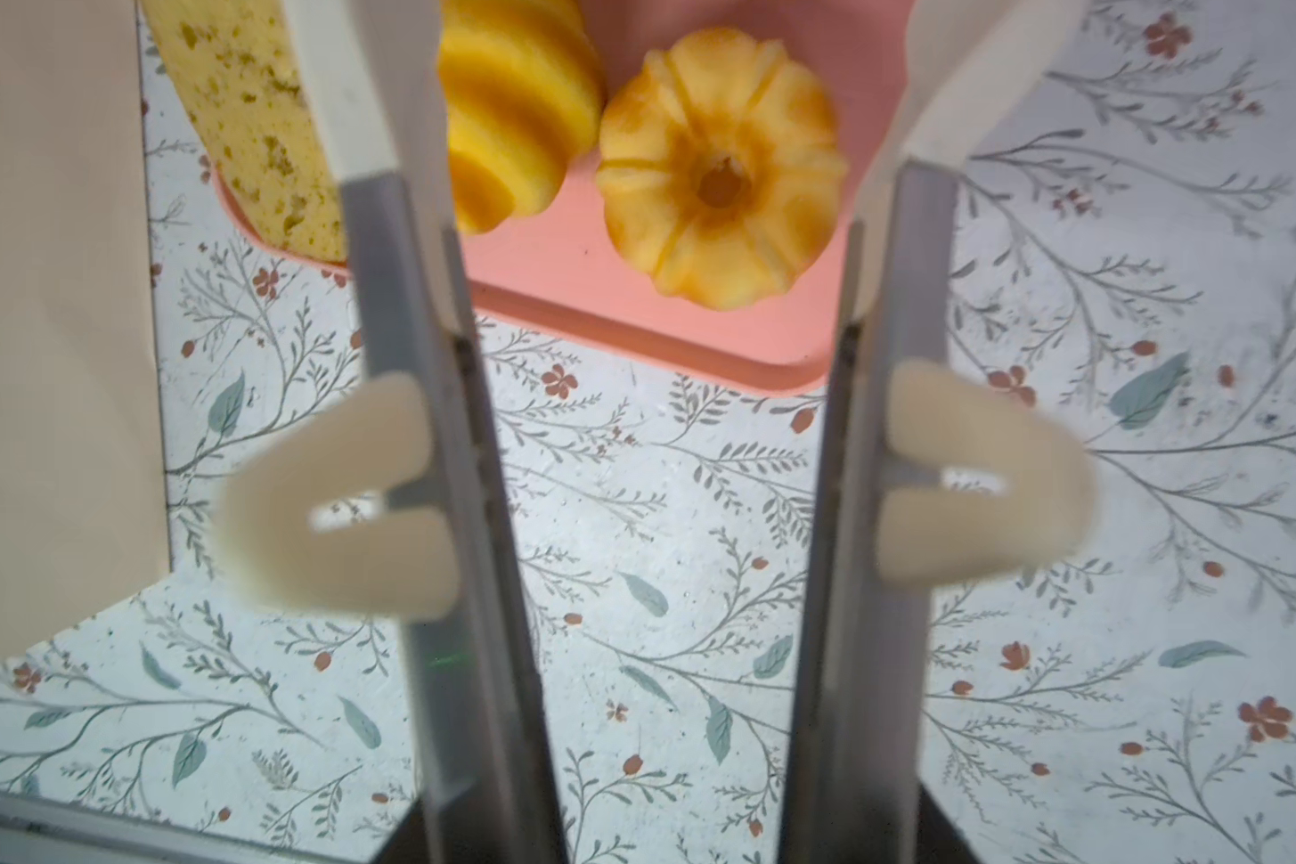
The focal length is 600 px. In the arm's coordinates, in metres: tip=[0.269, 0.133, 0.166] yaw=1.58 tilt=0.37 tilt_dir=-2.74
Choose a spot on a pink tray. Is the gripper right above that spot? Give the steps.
Pink tray: pixel (548, 274)
Where the gripper would land: (725, 444)
Gap right in the picture ≈ -0.072 m
Gap up in the picture ≈ 0.065 m
Picture right, in the arm's axes = (cos(yaw), sin(yaw)) = (cos(1.58), sin(1.58)) = (-0.009, 1.000)
Picture up, in the arm's axes = (-sin(yaw), cos(yaw)) = (-1.000, -0.009)
Move = gap right · picture right + gap up · picture up = -0.072 · (-0.009, 1.000) + 0.065 · (-1.000, -0.009) = (-0.064, -0.073) m
Goal = tip + move = (0.269, 0.133) + (-0.064, -0.073) = (0.205, 0.060) m
Length of the move = √((-0.064)² + (-0.073)²) = 0.097 m
Lined up (within 0.02 m)? 0.097 ≥ 0.02, so no
